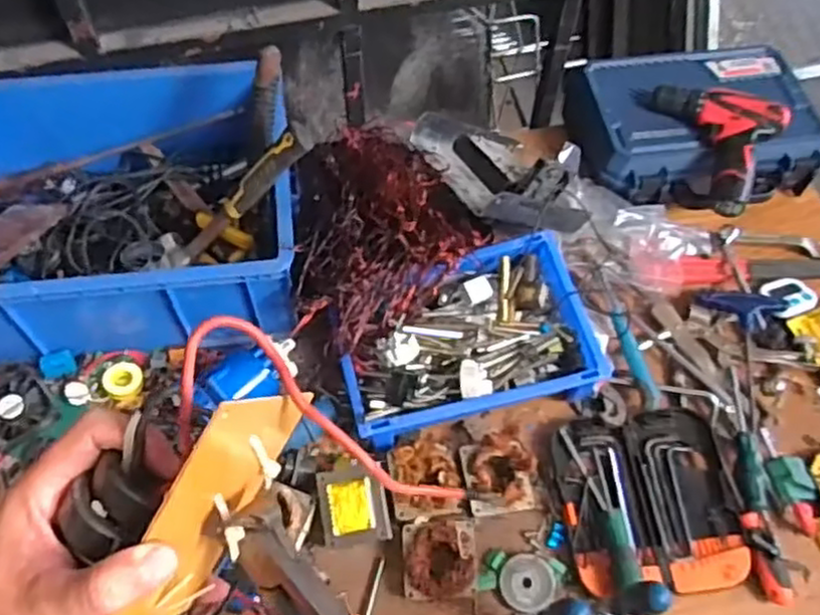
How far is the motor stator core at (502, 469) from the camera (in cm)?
85.3
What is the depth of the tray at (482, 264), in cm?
91.2
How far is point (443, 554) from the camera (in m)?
0.784
